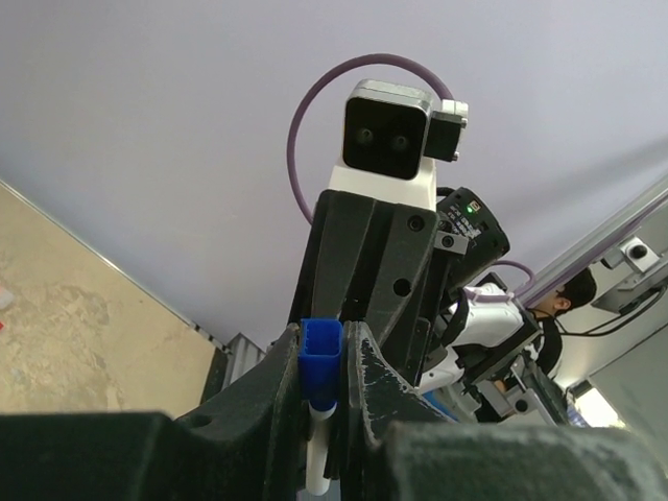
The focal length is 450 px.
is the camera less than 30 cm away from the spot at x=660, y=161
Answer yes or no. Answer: no
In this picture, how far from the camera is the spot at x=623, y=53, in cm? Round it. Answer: I'd say 64 cm.
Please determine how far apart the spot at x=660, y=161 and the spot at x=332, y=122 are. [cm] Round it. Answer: 55 cm or so.
